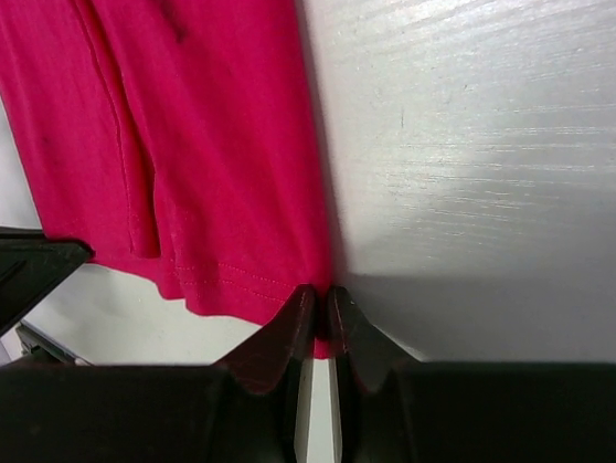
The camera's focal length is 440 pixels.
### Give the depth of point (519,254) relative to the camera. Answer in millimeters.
Its depth is about 96 mm.

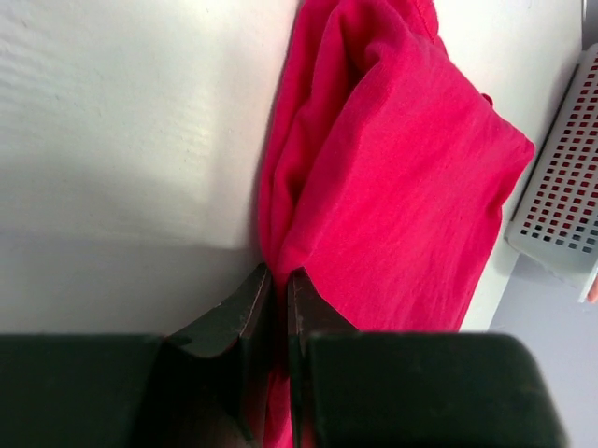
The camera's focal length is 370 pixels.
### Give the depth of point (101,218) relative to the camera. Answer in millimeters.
Its depth is about 95 mm.

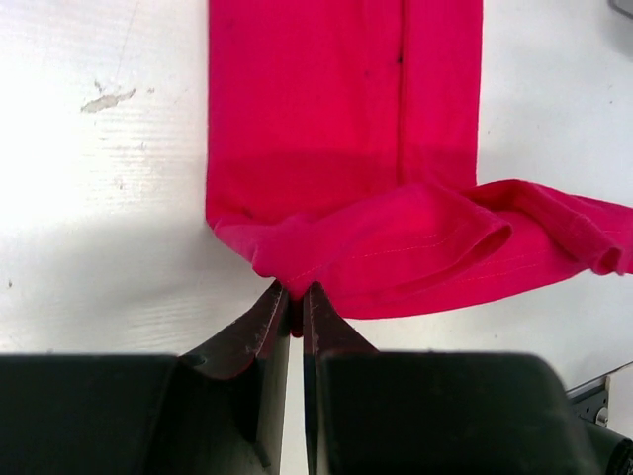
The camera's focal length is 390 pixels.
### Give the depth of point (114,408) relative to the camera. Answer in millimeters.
Its depth is about 31 mm.

